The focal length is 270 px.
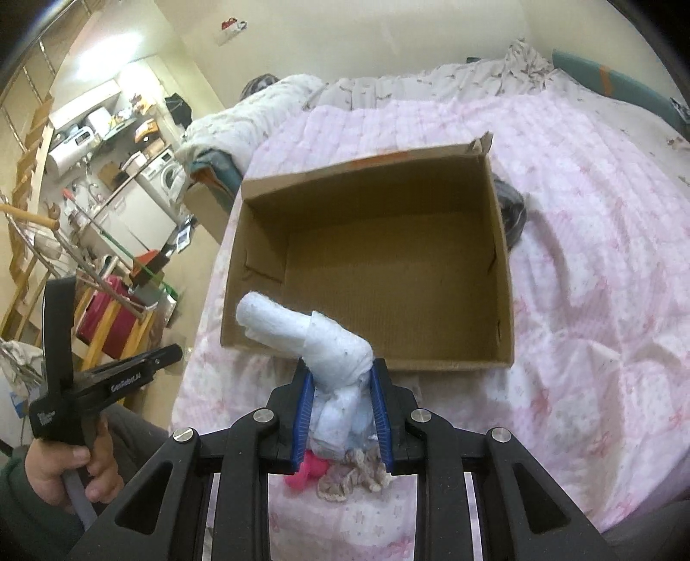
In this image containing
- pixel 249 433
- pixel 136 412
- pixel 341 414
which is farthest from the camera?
pixel 136 412

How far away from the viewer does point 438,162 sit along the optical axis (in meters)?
0.21

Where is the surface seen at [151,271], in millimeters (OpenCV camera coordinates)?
(-1263, -181, 1411)

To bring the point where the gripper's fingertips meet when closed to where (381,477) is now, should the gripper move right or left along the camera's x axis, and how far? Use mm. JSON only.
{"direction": "right", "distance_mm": 32}

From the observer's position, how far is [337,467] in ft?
0.71

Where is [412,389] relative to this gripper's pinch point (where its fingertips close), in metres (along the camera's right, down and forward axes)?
(0.065, 0.049, 0.108)

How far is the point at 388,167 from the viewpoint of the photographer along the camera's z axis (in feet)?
0.75

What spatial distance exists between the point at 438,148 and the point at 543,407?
366 millimetres

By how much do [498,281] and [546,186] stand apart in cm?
27.9

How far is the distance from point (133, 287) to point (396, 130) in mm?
1911

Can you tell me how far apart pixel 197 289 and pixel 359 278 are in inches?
58.86

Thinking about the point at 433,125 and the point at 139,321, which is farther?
the point at 139,321

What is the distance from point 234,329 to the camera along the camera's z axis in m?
0.29

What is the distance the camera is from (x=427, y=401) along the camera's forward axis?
228 mm

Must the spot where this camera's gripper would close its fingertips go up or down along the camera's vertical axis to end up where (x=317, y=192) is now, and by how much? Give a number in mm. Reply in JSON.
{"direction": "up", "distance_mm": 156}

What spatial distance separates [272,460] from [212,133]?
0.78 m

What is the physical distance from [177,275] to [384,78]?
191.3cm

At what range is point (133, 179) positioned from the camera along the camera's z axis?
1.86 m

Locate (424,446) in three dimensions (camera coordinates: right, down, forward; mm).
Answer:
(23, 42, 65)

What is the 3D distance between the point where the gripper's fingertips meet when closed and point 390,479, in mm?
137

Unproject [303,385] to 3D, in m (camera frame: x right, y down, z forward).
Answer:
(-0.015, 0.032, 0.096)

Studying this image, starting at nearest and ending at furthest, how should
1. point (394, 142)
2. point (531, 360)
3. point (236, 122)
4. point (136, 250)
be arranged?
1. point (531, 360)
2. point (394, 142)
3. point (236, 122)
4. point (136, 250)

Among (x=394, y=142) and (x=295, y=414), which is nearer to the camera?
(x=295, y=414)

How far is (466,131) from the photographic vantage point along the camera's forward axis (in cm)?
49.4

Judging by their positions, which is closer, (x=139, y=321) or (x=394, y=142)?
(x=394, y=142)

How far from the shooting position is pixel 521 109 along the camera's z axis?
0.49 m

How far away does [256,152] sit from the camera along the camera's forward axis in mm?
621
